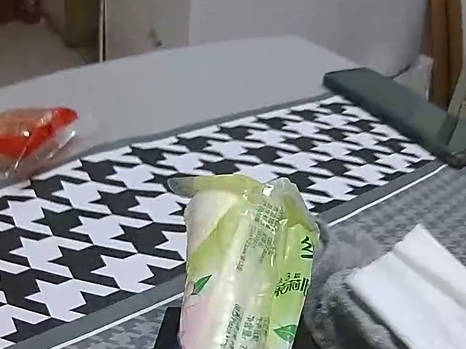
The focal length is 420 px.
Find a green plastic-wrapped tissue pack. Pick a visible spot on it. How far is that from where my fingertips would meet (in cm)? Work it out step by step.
Where the fingertips would meet: at (231, 319), depth: about 13.1 cm
Green plastic-wrapped tissue pack: at (248, 308), depth: about 10.0 cm
Forward = object depth - fingertip depth = 10.0 - 13.1 = -3.1 cm
Right of the fingertips: about 0.4 cm
Down from the fingertips: about -1.1 cm
Total distance = sqrt(forward^2 + right^2 + down^2) = sqrt((-3.1)^2 + 0.4^2 + (-1.1)^2) = 3.3 cm
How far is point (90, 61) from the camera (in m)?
2.253
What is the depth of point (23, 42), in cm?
254.4
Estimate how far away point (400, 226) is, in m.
0.245
